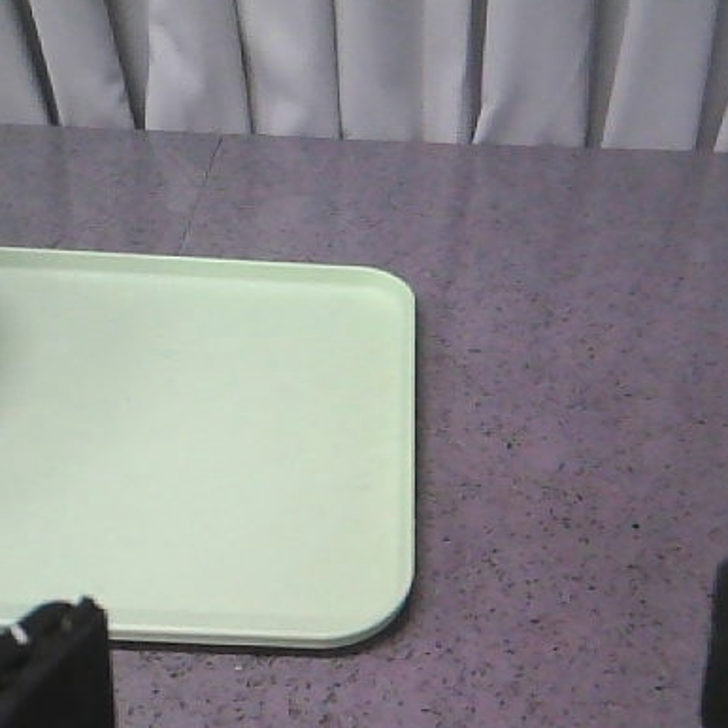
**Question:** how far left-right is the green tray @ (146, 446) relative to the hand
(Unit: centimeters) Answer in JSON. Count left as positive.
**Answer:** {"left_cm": 11.2}

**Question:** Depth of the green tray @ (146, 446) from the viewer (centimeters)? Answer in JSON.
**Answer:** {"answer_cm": 41.7}

